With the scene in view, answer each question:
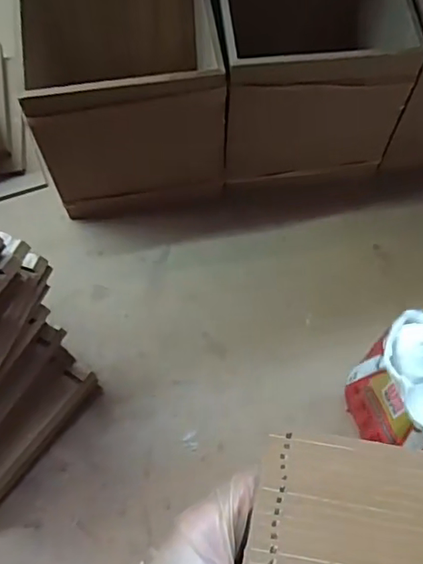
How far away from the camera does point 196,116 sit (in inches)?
13.19

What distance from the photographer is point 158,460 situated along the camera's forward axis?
30.7 cm

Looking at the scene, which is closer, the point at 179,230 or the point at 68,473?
the point at 68,473

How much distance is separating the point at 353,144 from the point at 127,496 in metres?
0.279

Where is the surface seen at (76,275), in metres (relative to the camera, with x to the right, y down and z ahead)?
(-0.091, -0.003, 0.365)

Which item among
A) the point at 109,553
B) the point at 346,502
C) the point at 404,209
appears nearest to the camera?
the point at 346,502

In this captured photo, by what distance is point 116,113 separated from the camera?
32.7 cm

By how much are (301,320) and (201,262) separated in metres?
0.079

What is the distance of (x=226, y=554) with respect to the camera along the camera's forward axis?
22.4 cm

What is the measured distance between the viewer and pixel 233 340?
1.122 ft

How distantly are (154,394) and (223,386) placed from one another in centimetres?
4.4

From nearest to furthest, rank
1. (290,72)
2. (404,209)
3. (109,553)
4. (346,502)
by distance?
1. (346,502)
2. (109,553)
3. (290,72)
4. (404,209)

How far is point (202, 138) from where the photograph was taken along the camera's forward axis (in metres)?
0.346

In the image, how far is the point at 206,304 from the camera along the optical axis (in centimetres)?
35.5

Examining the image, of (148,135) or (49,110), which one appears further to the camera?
(148,135)

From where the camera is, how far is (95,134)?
333 millimetres

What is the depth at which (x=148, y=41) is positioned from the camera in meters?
0.398

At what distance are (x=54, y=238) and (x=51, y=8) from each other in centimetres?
14.6

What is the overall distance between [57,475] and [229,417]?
0.359ft

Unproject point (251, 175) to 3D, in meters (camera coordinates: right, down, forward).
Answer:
(0.029, -0.073, 0.389)

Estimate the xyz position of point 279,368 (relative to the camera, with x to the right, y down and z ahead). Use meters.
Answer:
(0.044, 0.056, 0.334)

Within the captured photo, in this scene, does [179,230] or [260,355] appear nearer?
[260,355]
